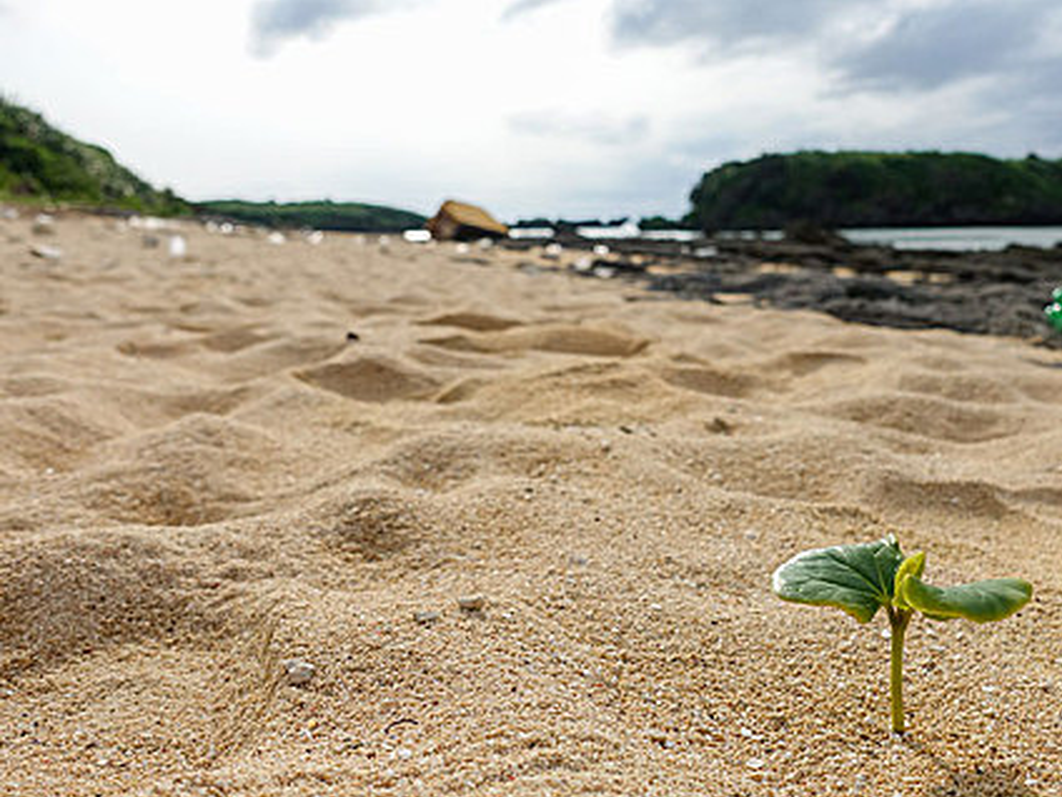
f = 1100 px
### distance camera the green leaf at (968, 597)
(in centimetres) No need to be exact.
It's roughly 33 centimetres from the lens.

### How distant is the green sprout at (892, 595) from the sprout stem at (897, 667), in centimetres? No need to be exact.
Approximately 3 centimetres.

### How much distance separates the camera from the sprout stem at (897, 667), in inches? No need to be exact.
14 inches, roughly.

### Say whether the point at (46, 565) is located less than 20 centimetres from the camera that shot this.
No

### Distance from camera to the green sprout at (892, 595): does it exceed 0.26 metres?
Yes

